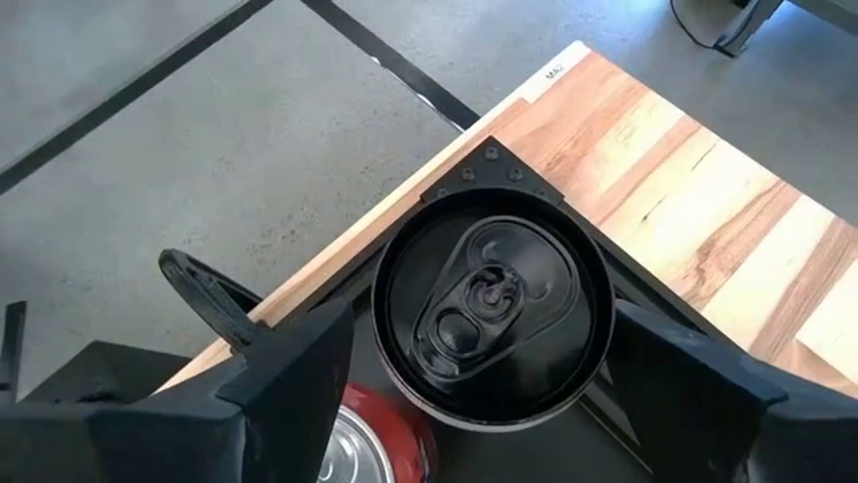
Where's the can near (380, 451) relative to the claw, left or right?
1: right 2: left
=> 2
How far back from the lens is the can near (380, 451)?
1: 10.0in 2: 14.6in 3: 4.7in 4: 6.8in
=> 3
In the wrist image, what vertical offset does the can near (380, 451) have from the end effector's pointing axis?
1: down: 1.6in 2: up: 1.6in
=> 1
